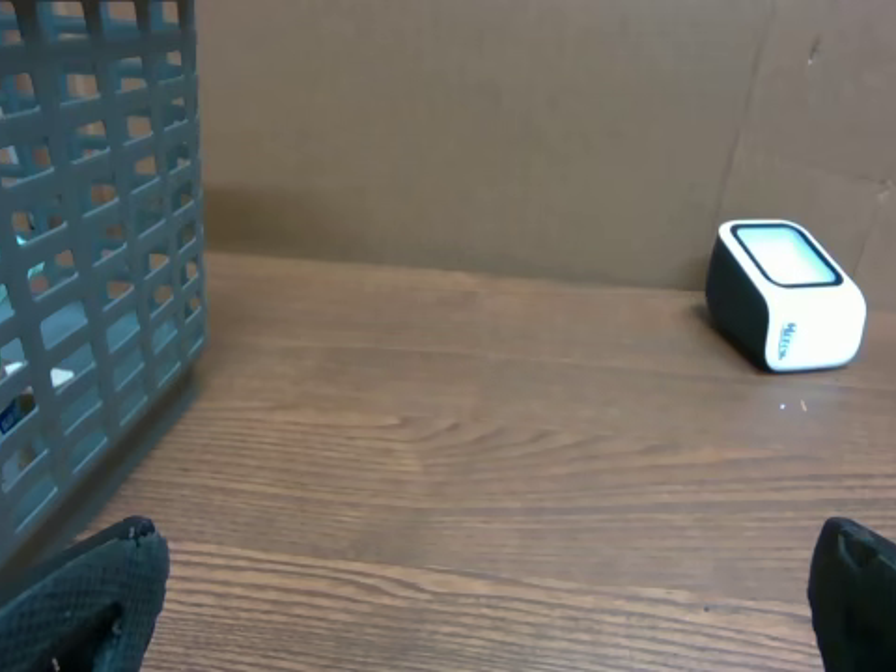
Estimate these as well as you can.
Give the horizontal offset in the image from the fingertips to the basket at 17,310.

176 mm left

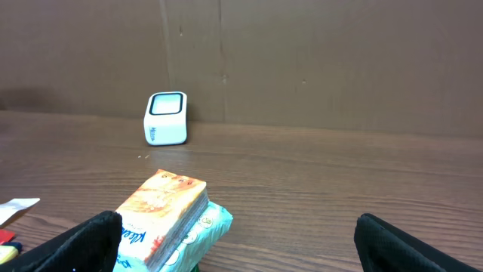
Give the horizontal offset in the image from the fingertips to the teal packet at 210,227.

24 mm left

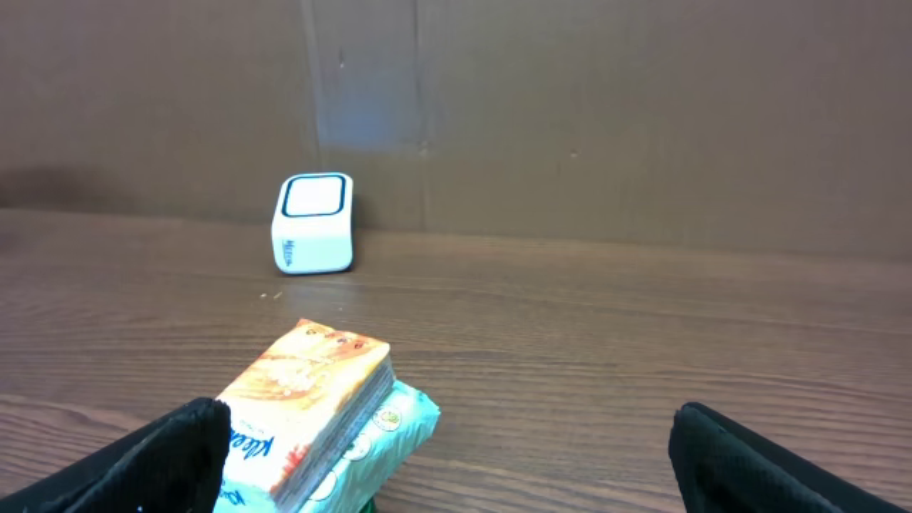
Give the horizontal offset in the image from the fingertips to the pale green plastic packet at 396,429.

24 mm left

